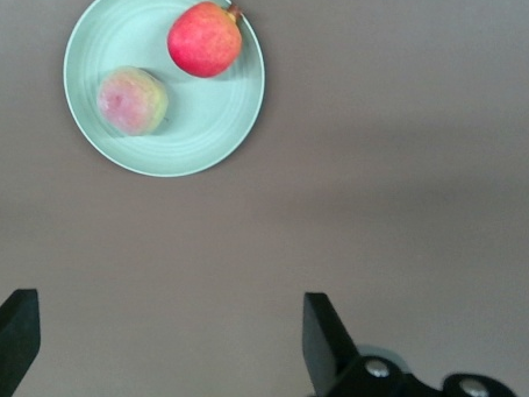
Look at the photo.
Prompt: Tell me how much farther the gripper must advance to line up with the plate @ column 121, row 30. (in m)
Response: 0.372

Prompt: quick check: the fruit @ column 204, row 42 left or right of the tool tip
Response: right

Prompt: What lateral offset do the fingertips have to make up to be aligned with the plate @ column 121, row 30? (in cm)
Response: 8.2 left

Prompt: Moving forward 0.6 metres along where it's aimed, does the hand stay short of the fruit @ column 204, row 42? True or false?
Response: False

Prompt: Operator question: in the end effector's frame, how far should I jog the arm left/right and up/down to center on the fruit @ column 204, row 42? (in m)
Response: 0.012 right, 0.121 up

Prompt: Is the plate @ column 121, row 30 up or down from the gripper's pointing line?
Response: up

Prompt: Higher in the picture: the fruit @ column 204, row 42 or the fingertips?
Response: The fruit @ column 204, row 42

